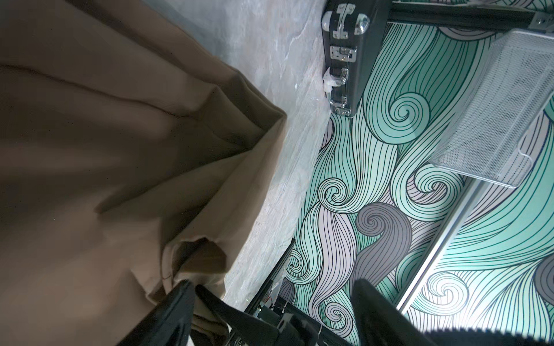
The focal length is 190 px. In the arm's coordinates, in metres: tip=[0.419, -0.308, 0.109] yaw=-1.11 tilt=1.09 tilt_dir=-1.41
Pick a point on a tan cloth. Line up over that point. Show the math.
Tan cloth: pixel (141, 141)
Going straight down, the gripper lands at: (165, 217)
Error right in the picture ≈ 0.012 m, after correcting for the viewing angle (in raw pixels, the point is left of the landing spot)
Error up in the picture ≈ 0.043 m
Picture right, in the arm's axes = (cos(yaw), sin(yaw)) = (cos(-1.11), sin(-1.11)) = (0.445, -0.896)
Picture up, in the arm's axes = (-sin(yaw), cos(yaw)) = (0.896, 0.445)
Move = error right × picture right + error up × picture up = 0.012 × (0.445, -0.896) + 0.043 × (0.896, 0.445) = (0.044, 0.008) m
New position = tip + move = (0.419, -0.308) + (0.044, 0.008) = (0.463, -0.300) m
Length of the move = √(0.044² + 0.008²) = 0.045 m
Lined up before moving (within 0.02 m)? 0.045 ≥ 0.02, so no
